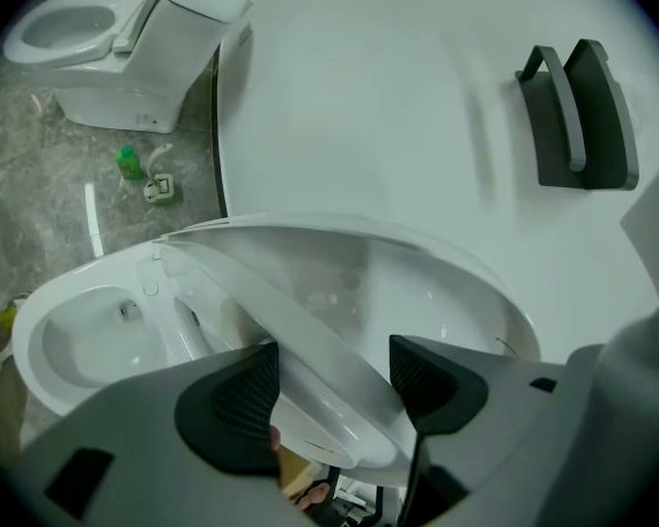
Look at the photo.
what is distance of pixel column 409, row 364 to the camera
69 millimetres.

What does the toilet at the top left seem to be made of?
White glazed ceramic

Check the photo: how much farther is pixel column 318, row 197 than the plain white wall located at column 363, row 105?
118 millimetres.

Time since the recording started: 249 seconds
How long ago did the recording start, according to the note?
The recording started 249 seconds ago.

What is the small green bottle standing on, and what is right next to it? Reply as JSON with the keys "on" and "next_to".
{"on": "grey floor", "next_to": "small white object with a curved upper part"}

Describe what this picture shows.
A gripper with black ridged pads reaches over white bathroom fixtures, with a grey tiled floor on the left and a dark grey fitting on a white surface at the upper right.

